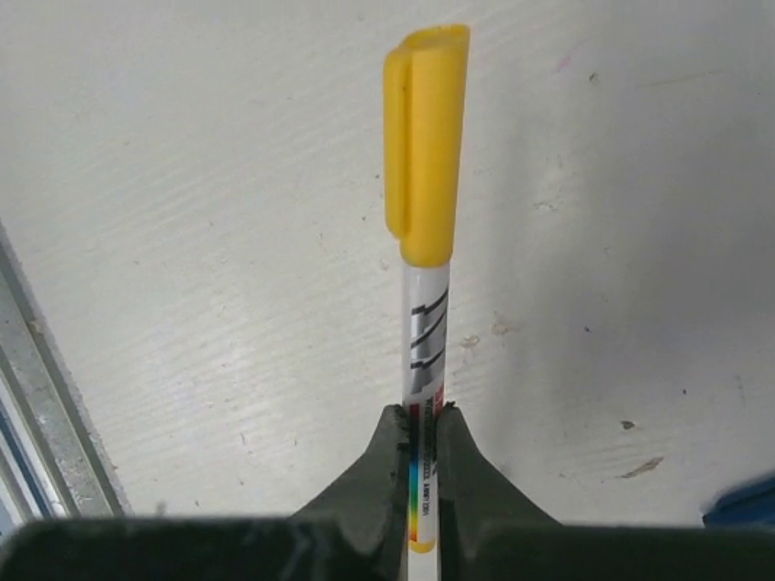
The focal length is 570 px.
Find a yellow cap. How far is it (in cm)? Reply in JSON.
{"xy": [424, 71], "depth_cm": 9.0}
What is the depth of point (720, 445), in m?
0.183
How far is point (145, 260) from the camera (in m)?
0.232
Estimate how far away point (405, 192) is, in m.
0.102
